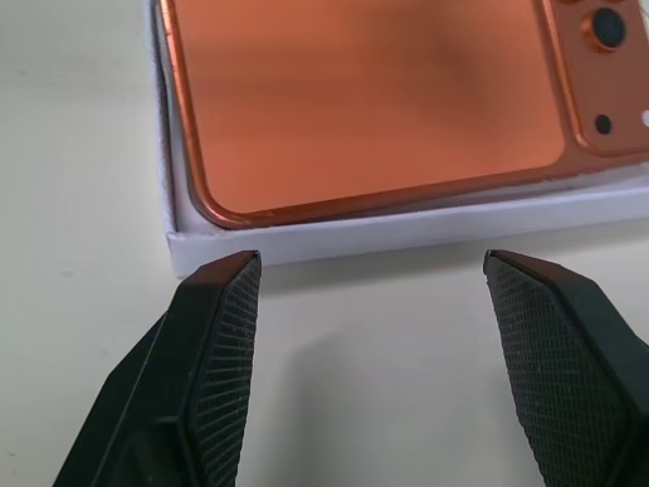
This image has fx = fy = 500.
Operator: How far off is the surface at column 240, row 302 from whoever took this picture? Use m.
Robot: 0.083 m.
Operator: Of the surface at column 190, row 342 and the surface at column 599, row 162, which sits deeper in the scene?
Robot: The surface at column 599, row 162.
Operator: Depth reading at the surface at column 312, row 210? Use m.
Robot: 0.131 m.
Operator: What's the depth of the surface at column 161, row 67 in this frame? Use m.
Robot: 0.143 m.
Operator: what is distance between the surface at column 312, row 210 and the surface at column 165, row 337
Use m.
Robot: 0.069 m.
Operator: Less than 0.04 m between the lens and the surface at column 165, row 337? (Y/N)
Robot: N.
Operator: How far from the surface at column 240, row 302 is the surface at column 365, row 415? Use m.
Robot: 0.055 m.
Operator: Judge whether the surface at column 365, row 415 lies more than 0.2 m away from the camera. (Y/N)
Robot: N.
